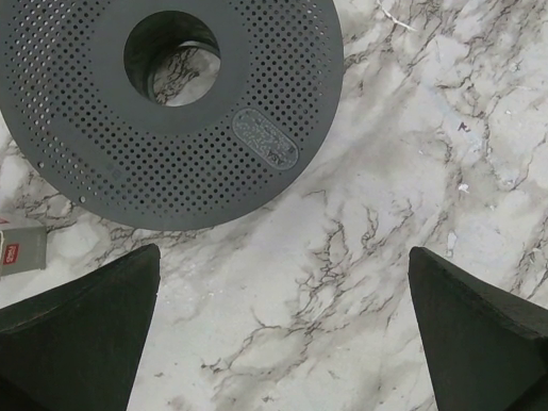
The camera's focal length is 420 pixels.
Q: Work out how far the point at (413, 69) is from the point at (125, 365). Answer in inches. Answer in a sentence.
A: It comes to 11.1 inches.
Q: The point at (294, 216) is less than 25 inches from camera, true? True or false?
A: true
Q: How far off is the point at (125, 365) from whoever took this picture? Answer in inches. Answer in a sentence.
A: I'd say 4.8 inches.
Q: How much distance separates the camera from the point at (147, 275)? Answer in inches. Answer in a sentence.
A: I'd say 5.5 inches.
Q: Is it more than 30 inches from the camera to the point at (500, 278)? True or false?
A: false
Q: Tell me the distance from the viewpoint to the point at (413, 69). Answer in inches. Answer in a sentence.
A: The depth is 12.2 inches.
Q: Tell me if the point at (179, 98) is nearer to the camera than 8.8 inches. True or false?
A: false
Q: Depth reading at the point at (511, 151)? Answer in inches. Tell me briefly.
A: Somewhere near 12.2 inches.
